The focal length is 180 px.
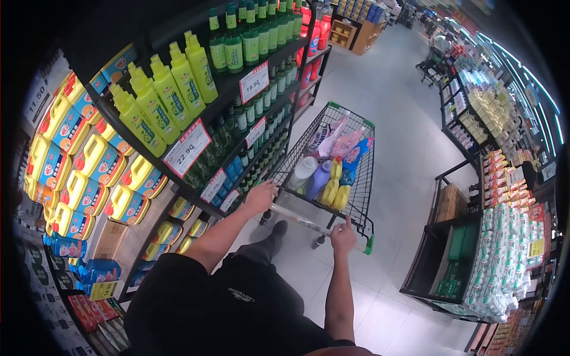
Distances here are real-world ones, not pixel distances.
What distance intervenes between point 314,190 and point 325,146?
270 millimetres

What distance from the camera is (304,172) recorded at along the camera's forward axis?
949 mm

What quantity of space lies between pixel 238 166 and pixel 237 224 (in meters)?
0.443

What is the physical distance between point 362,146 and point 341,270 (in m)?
0.784

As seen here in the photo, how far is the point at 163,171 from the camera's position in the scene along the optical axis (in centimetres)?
39.2

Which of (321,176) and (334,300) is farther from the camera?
(321,176)

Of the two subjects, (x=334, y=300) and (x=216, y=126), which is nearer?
(x=334, y=300)

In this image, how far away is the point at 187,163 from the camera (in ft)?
1.459

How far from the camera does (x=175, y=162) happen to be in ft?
1.309

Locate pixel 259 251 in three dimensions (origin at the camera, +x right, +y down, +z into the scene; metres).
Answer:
(-0.138, 0.278, 0.775)

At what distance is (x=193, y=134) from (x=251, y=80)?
0.253m

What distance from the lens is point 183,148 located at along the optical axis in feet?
1.327

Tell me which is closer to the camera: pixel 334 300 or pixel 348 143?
pixel 334 300

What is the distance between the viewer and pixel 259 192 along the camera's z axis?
2.015 ft

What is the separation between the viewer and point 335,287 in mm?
507

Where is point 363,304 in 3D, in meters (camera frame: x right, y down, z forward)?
(0.720, 1.146, 1.442)

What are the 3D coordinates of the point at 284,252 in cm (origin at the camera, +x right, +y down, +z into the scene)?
(-4.7, 50.9, 139.8)

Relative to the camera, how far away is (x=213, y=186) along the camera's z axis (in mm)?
677

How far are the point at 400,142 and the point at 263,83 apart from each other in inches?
74.87

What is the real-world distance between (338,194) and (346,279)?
0.574 meters

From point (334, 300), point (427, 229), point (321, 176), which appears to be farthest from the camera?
point (427, 229)

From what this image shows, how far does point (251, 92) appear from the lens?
536 millimetres

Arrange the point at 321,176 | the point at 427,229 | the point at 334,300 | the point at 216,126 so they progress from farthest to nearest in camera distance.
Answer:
1. the point at 427,229
2. the point at 321,176
3. the point at 216,126
4. the point at 334,300
